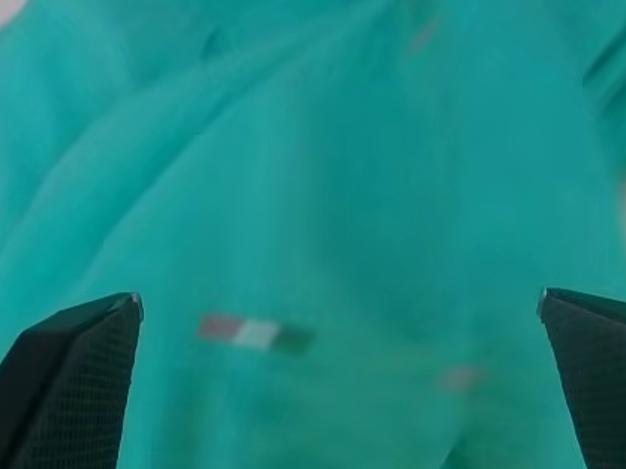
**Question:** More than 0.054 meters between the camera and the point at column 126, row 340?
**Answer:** yes

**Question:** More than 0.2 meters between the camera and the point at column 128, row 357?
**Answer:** no

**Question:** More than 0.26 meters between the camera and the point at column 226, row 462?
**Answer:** no

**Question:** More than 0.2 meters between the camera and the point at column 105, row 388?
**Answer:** no

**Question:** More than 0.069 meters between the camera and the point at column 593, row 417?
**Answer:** yes

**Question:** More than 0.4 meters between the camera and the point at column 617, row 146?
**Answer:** no

